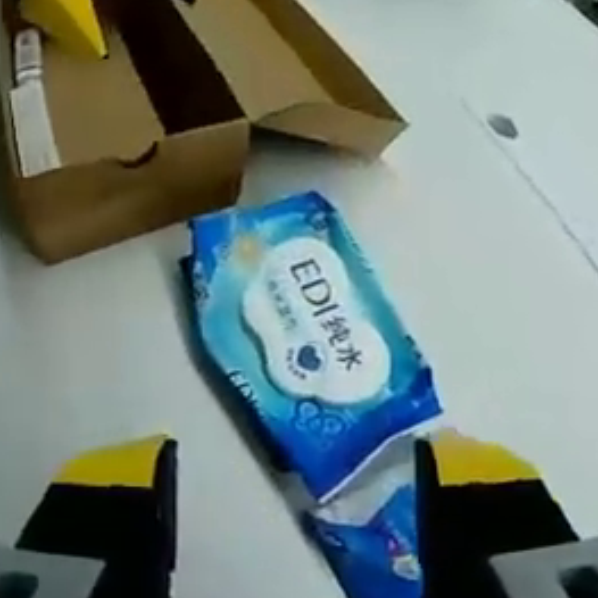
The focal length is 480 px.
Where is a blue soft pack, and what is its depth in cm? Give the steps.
Pixel: (301, 326)
Opposite edges: (227, 377), (378, 288)
Apparent span = sqrt((378 - 227)^2 + (377 - 288)^2) = 175 px
Real span: about 11.0 cm
Depth = focal length * real span / apparent span = 480 * 11.0 / 175 = 30.2 cm
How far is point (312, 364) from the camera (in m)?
0.275
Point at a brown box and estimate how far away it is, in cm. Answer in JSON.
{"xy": [153, 121], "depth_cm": 40.5}
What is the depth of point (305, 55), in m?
0.471
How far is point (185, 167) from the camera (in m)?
0.302
